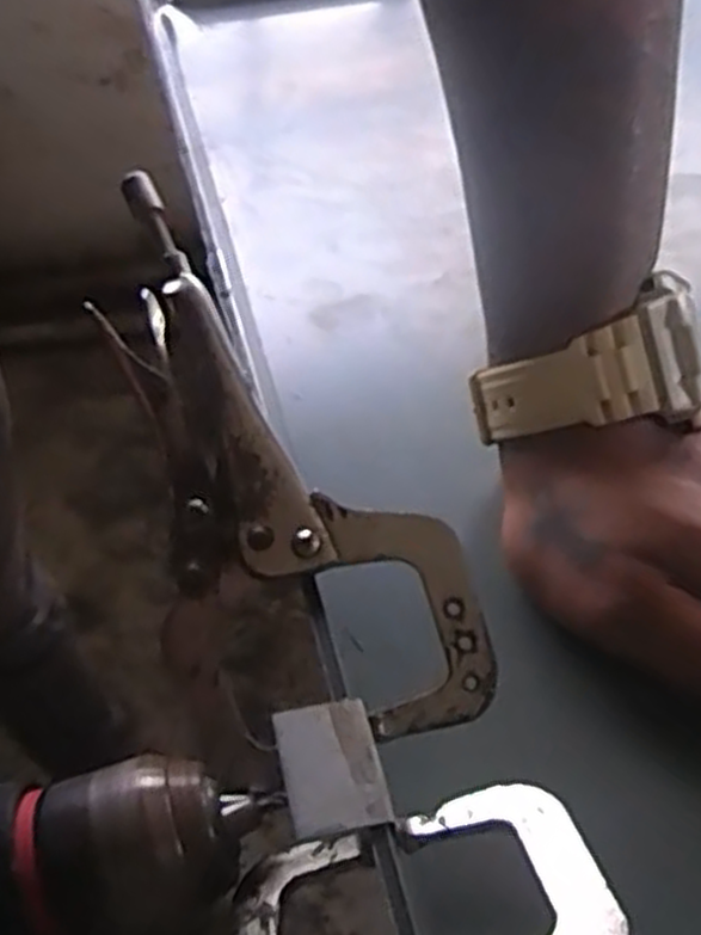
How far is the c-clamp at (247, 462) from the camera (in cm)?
27.5
